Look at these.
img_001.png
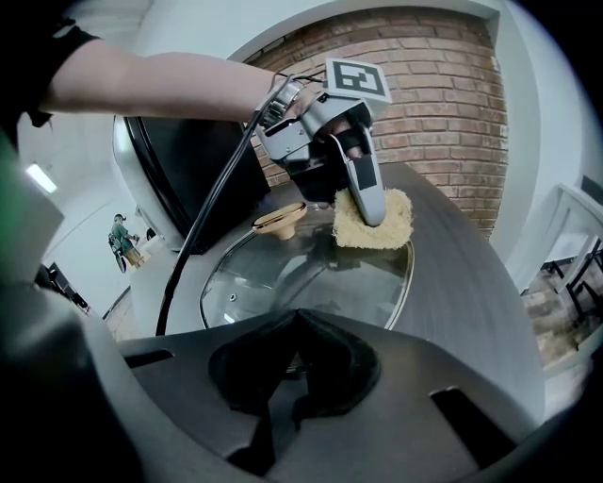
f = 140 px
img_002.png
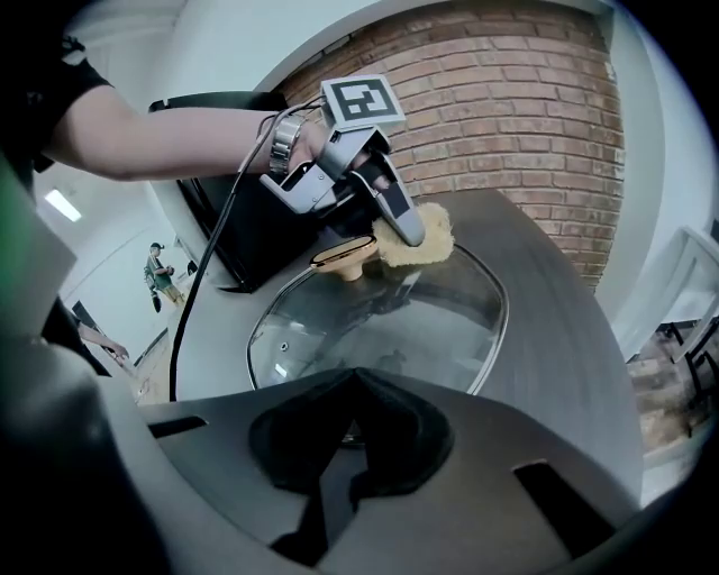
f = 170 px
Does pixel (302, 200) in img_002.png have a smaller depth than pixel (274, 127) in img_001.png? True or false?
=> false
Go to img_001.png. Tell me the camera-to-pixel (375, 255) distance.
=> roughly 0.161 m
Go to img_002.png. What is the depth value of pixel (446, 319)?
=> roughly 0.147 m
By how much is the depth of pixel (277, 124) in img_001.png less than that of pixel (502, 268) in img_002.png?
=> 0.040 m
